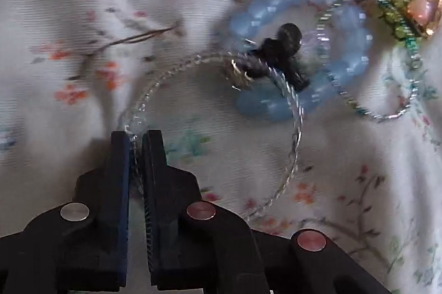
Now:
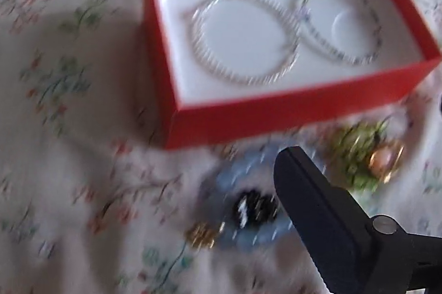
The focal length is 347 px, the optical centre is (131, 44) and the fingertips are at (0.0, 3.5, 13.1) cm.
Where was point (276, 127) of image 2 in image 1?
out of view
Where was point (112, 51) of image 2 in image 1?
out of view
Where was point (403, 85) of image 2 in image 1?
out of view
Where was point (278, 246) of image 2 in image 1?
[324, 113]
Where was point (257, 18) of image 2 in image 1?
out of view
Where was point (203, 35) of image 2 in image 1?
out of view
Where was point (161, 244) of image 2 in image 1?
[164, 120]
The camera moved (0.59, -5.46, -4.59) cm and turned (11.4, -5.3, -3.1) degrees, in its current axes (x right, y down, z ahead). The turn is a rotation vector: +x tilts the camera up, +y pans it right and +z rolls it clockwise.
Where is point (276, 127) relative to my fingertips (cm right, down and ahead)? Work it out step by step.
Same point in image 1: out of view, so can't triangulate
Estimated depth ≈ 18.0 cm
Right of the camera ≈ 8.2 cm
Down from the camera ≈ 4.7 cm
From the fingertips = (right, down, depth) − fingertips = (8.2, 4.7, 18.0) − (0.0, 3.5, 13.1) = (8.2, 1.2, 4.9) cm
Is that point where the fingertips would close? no
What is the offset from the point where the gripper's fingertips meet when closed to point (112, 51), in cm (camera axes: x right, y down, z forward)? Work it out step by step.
Same point in image 1: out of view, so can't triangulate
Estimated depth ≈ 21.7 cm
Right of the camera = (x − centre x) × depth ÷ focal length = (112 − 131) × 21.7 ÷ 347 = -1.2 cm
Down from the camera = (y − centre y) × depth ÷ focal length = (51 − 44) × 21.7 ÷ 347 = 0.4 cm
From the fingertips = (right, down, depth) − fingertips = (-1.2, 0.4, 21.7) − (0.0, 3.5, 13.1) = (-1.2, -3.1, 8.6) cm
Is that point where the fingertips would close? no
